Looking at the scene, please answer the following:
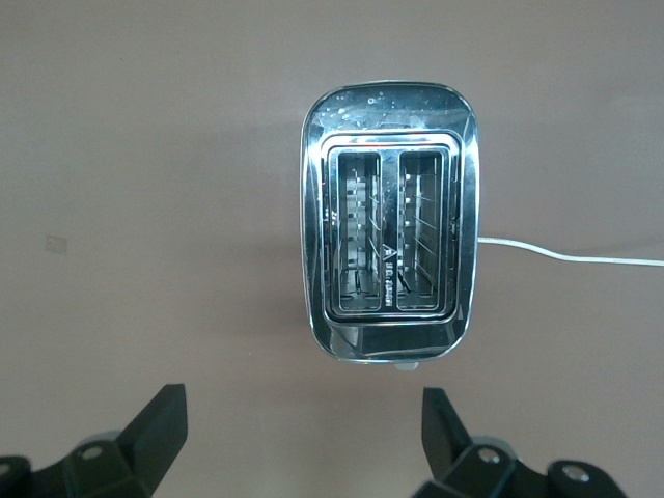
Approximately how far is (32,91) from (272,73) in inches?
12.11

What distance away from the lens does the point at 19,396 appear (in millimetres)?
582

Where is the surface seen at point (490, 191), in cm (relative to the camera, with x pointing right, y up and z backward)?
(20.2, 7.7, -51.9)

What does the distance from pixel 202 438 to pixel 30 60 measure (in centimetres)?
55.7

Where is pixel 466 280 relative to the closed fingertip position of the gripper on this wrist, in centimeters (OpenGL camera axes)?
(12.9, 3.3, -19.6)

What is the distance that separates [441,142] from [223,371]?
43.2 cm

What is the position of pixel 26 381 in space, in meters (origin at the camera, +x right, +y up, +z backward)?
(-0.448, -0.190, -0.577)

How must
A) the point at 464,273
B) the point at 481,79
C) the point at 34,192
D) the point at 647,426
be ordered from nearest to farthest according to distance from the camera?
1. the point at 464,273
2. the point at 481,79
3. the point at 34,192
4. the point at 647,426

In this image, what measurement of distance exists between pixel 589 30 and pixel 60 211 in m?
0.710

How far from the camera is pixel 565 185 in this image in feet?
1.693

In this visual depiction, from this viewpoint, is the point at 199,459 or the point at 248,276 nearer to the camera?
the point at 248,276

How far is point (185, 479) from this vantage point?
0.604 m

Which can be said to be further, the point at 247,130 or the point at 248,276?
the point at 248,276

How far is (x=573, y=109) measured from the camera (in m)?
0.499

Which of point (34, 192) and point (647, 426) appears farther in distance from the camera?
point (647, 426)

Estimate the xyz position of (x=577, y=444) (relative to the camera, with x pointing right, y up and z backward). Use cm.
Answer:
(35.5, -28.4, -58.2)

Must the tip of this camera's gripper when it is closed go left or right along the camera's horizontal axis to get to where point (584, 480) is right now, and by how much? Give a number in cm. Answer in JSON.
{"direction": "right", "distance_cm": 6.9}

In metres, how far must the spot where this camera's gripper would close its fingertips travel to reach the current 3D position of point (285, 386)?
0.435

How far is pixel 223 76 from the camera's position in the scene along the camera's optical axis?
0.500 metres

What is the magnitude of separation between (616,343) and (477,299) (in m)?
0.208

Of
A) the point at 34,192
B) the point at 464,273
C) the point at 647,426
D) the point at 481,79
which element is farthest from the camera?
the point at 647,426

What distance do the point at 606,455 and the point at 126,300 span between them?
0.727m

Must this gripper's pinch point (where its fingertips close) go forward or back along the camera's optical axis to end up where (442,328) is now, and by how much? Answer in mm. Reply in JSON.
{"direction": "forward", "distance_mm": 201}

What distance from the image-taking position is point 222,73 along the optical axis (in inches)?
19.66

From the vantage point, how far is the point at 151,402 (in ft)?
0.440

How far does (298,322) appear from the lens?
556 mm

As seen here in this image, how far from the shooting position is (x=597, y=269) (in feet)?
1.754
